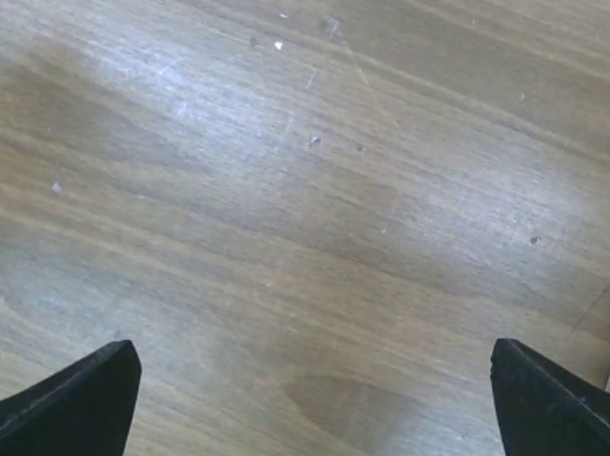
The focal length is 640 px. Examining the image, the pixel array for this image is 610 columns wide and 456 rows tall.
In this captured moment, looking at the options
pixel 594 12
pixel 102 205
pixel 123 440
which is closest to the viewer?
pixel 123 440

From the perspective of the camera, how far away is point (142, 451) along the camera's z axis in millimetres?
255

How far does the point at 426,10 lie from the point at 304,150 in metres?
0.069

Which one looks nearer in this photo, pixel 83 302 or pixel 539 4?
pixel 539 4

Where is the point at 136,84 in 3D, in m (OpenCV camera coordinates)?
(-0.065, -0.055, 0.252)

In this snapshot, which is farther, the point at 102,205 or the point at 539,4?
the point at 102,205

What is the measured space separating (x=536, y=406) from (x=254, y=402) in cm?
15.6

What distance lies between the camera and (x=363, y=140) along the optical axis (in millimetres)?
242

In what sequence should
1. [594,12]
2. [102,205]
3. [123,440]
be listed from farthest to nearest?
[102,205] > [594,12] > [123,440]

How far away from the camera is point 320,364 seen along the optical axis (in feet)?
0.805

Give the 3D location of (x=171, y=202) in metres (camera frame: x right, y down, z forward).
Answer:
(-0.052, -0.010, 0.251)

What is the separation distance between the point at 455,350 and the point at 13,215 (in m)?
0.183

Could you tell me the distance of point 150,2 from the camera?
9.87 inches

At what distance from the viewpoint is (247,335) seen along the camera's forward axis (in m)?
0.249

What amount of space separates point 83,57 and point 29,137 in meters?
0.038

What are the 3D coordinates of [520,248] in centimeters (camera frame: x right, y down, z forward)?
(8.1, 0.8, 23.6)

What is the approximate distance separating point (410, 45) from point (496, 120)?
0.138 feet

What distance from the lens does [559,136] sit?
0.233 m

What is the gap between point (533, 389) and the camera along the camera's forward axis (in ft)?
0.369

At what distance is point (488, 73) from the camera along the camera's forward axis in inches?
9.30

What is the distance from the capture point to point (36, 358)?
25.9cm

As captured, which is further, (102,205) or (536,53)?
(102,205)

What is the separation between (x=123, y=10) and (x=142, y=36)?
0.041 ft
